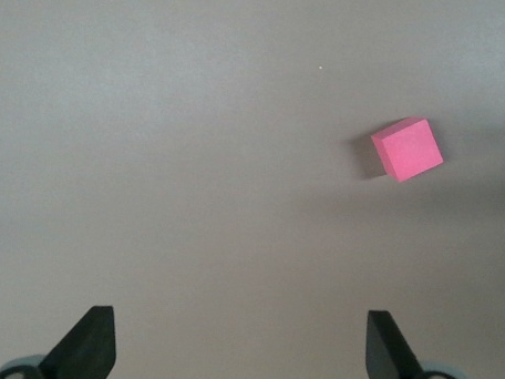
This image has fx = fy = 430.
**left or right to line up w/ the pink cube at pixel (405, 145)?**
Right

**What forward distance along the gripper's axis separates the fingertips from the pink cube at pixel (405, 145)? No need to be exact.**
37 centimetres

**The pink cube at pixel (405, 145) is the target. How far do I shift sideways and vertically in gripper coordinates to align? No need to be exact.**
Right 18 centimetres, then up 6 centimetres

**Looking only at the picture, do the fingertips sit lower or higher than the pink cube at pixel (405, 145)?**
Lower

